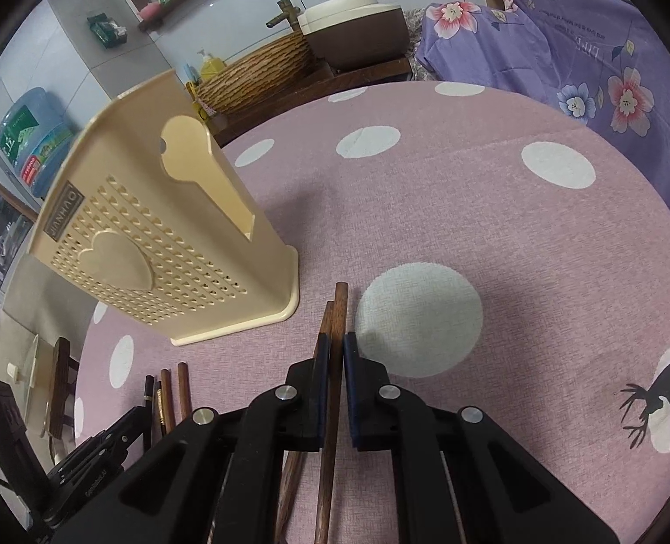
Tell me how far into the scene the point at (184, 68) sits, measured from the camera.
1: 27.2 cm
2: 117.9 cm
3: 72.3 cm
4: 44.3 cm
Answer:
3
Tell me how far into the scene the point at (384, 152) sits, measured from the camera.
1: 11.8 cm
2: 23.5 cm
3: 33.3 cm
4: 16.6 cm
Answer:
2
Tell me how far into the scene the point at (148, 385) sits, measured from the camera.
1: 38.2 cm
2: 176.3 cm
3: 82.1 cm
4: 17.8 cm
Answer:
4
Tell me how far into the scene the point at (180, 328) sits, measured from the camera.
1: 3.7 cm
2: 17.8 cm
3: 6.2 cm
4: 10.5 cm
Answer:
2
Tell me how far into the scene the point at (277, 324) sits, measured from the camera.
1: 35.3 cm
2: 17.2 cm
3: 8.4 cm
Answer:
2
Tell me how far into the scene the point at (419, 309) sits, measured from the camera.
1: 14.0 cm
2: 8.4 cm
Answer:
1
